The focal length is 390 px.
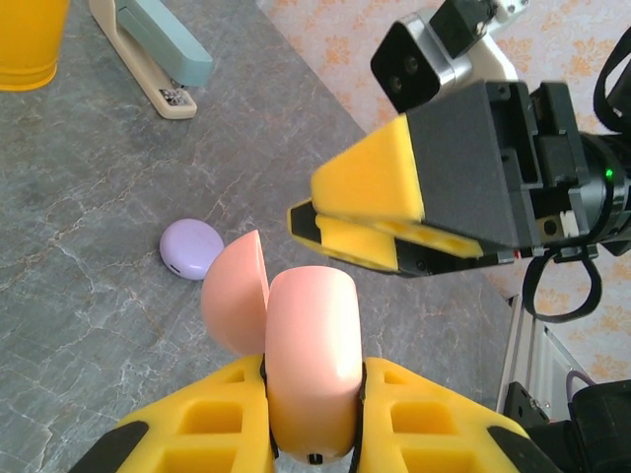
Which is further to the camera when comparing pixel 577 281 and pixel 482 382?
pixel 577 281

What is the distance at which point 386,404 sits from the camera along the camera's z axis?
0.07 meters

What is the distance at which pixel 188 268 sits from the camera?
0.28 m

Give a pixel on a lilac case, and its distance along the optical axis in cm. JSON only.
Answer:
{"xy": [192, 249], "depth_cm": 28.6}

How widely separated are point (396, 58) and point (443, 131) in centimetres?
9.2

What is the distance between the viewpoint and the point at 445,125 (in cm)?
12.7

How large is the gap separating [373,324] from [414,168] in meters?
0.29

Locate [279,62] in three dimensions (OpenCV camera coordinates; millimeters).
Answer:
(-47, -266, 586)

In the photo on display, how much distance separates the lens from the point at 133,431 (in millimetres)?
61

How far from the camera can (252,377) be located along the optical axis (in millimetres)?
77

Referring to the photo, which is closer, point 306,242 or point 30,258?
point 306,242

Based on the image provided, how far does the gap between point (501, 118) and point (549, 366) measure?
581mm

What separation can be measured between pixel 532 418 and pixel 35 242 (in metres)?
0.54

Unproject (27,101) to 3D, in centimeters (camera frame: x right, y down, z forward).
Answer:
(-21.5, -10.3, 29.1)

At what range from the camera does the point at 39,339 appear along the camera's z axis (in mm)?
215

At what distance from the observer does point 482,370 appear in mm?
472

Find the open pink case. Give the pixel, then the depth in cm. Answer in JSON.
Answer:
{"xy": [311, 345], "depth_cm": 7.2}

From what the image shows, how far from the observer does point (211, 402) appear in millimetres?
69

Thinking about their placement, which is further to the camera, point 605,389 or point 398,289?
point 398,289
